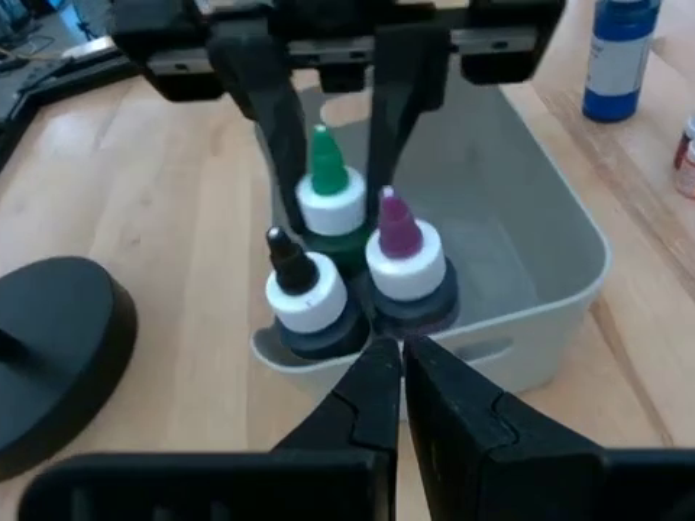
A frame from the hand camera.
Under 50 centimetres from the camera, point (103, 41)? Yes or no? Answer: No
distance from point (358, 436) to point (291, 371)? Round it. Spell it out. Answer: Ten centimetres
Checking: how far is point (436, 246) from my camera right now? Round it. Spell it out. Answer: Sixteen centimetres
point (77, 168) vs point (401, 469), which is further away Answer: Point (77, 168)
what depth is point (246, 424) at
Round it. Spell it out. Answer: Twenty-four centimetres
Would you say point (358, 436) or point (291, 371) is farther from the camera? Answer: Point (291, 371)
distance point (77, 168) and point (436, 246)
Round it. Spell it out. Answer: Forty-three centimetres
